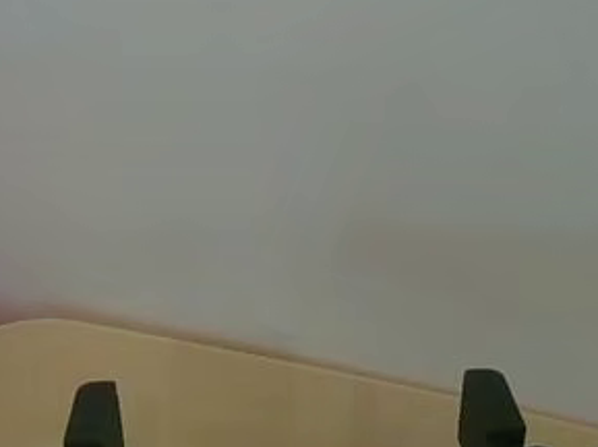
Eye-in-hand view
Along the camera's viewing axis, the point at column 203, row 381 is 0.322 m out.
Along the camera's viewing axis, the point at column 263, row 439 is 0.333 m out.
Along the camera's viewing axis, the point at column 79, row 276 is 0.325 m out.
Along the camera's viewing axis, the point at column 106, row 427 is 0.158 m out.
